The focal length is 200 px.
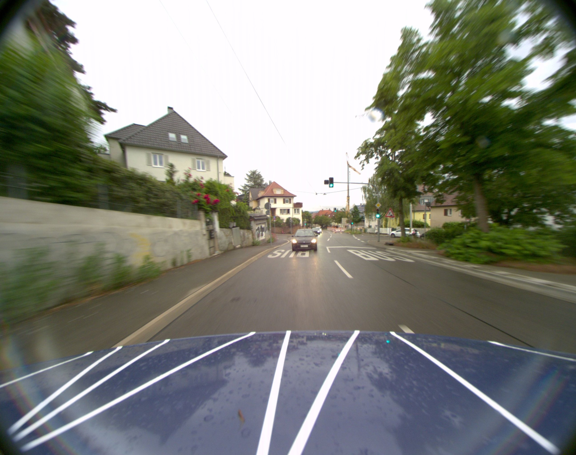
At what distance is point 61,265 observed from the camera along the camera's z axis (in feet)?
13.1

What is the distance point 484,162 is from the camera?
23.7 ft

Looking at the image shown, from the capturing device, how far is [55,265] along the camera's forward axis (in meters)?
3.90

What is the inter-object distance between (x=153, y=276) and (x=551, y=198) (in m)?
22.0

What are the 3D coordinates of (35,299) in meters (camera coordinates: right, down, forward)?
(-4.16, 1.14, 3.32)

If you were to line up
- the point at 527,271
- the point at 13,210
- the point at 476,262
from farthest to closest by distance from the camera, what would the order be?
1. the point at 476,262
2. the point at 527,271
3. the point at 13,210

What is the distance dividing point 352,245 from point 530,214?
11.0 m

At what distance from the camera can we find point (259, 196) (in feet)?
191

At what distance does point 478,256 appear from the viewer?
25.2ft

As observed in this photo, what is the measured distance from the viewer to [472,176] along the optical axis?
859 centimetres

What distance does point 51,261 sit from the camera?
383cm

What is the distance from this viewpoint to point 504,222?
1375 centimetres

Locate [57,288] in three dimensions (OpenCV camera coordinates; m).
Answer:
(-4.37, 1.10, 3.82)

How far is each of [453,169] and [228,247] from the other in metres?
12.1

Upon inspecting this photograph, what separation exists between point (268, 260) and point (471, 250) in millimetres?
8853

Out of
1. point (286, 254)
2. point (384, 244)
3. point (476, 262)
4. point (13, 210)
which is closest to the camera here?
point (13, 210)

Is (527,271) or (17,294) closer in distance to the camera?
(17,294)

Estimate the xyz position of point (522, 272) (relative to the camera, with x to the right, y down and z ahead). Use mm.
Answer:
(7524, 1382, 6518)

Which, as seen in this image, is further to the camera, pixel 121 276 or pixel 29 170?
pixel 121 276

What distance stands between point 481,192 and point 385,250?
6221 millimetres

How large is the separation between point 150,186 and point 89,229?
7.95ft

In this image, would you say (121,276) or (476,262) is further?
(476,262)

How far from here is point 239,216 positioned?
49.8 ft
